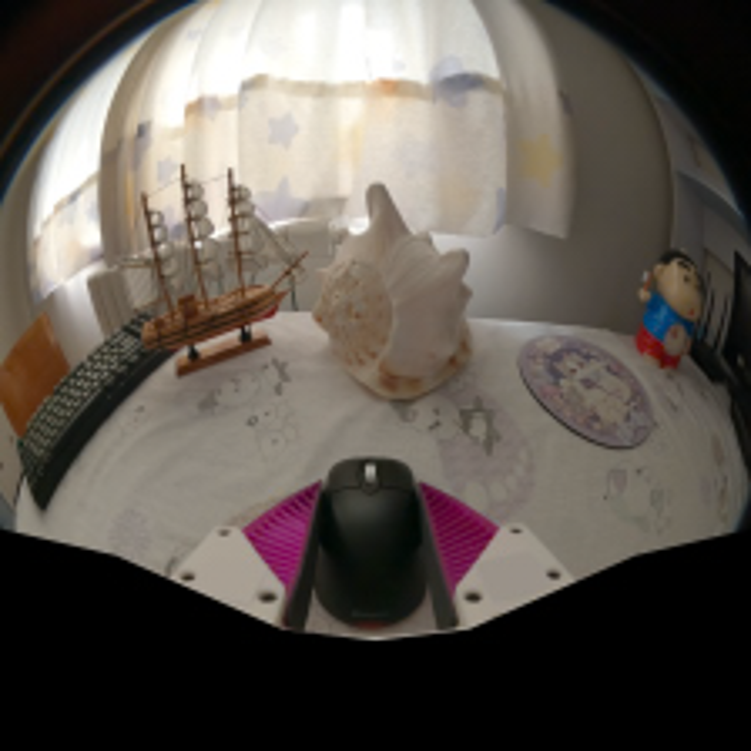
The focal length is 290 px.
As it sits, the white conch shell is 16 cm tall.
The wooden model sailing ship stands 20 cm high.
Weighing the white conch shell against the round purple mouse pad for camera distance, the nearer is the white conch shell.
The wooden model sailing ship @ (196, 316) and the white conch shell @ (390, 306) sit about 21 cm from each other.
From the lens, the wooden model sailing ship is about 28 cm away.
